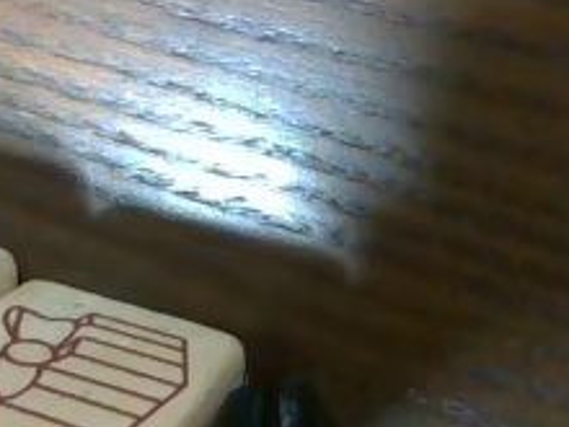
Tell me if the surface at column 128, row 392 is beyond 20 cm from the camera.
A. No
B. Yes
A
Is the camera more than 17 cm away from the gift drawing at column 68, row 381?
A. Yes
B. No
B
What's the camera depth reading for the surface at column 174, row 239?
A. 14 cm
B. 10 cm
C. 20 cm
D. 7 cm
B
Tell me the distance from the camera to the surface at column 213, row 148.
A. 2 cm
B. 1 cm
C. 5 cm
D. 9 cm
D
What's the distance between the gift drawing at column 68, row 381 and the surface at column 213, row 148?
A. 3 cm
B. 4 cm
A
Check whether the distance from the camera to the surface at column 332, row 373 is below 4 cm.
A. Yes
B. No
B
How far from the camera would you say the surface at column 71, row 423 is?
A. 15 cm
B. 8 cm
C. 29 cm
B
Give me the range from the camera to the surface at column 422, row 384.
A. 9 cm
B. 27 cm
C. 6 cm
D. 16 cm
A
